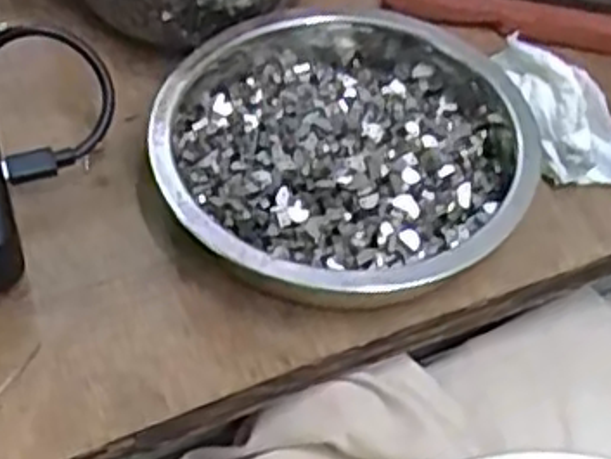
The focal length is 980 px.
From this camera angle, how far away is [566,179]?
339 mm

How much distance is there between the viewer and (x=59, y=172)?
33.0cm

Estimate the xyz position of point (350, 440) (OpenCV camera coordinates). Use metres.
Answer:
(0.014, 0.065, 0.302)

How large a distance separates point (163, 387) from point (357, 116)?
0.106 m

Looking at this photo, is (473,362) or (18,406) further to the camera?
(473,362)

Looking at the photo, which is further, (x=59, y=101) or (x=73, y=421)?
(x=59, y=101)

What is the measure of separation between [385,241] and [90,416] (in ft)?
0.326

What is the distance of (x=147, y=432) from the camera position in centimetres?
28.1

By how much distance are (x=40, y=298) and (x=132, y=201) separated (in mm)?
47

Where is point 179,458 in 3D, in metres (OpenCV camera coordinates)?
(-0.044, 0.079, 0.338)

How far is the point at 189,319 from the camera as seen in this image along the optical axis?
30.3 centimetres

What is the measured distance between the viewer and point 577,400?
0.327m

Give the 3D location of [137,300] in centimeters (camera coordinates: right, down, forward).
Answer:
(-5.2, 2.2, 30.5)

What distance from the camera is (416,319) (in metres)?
0.306

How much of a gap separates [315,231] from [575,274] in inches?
3.62

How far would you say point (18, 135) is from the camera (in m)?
0.354

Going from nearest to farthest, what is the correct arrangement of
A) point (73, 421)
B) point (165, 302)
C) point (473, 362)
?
point (73, 421) < point (165, 302) < point (473, 362)

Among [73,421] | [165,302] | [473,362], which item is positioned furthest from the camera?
[473,362]

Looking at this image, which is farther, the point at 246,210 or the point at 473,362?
the point at 473,362

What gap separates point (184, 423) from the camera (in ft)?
0.941

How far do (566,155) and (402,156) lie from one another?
6.3cm

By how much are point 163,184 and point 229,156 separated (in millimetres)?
23

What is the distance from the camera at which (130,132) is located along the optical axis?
352 mm
